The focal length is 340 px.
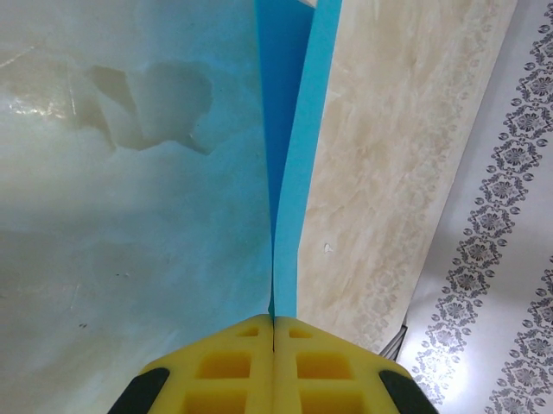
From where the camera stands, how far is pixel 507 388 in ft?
1.925

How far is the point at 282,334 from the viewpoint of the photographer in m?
0.079

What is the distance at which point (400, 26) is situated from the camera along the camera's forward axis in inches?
8.45

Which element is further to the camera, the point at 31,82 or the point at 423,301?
the point at 423,301

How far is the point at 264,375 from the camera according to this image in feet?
0.206

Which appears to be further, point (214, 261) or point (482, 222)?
point (482, 222)

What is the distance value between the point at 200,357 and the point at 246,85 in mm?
95

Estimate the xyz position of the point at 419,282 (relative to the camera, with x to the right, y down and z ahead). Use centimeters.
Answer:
(29.5, 14.4, 67.1)

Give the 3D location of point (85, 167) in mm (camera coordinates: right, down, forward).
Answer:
(-49, -11, 89)

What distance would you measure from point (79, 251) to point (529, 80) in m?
0.713

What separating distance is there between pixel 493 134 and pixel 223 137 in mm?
632

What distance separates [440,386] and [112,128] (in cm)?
76.3

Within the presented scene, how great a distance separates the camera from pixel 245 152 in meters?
0.137

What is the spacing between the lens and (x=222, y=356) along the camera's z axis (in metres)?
0.072

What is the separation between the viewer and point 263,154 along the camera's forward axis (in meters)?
0.146

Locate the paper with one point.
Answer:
[289,172]

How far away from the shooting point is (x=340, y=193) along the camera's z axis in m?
0.222

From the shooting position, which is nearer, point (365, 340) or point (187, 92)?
point (187, 92)
